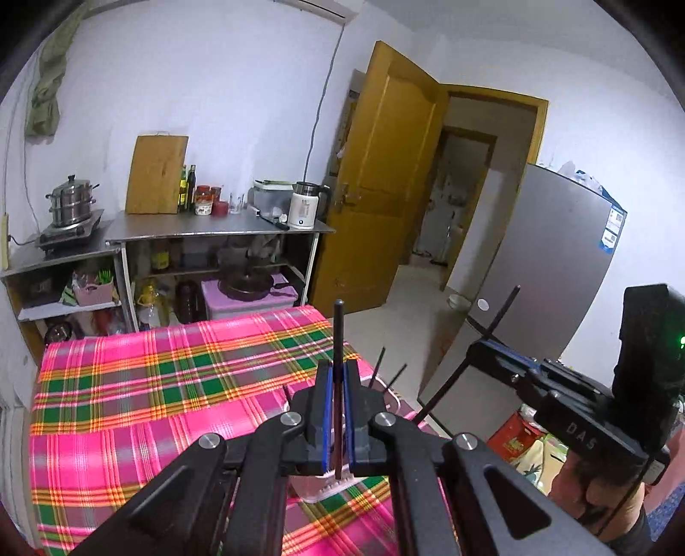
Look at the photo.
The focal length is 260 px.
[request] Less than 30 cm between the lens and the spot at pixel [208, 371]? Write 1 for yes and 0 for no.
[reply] 0
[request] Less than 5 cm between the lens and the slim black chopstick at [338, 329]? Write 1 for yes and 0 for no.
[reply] 0
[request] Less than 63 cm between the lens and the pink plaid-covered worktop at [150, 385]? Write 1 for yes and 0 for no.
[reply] 1
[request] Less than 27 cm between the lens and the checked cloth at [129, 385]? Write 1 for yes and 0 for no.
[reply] 0
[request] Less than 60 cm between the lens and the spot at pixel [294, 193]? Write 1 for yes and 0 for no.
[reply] 0
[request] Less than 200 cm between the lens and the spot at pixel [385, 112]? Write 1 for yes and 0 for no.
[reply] 1
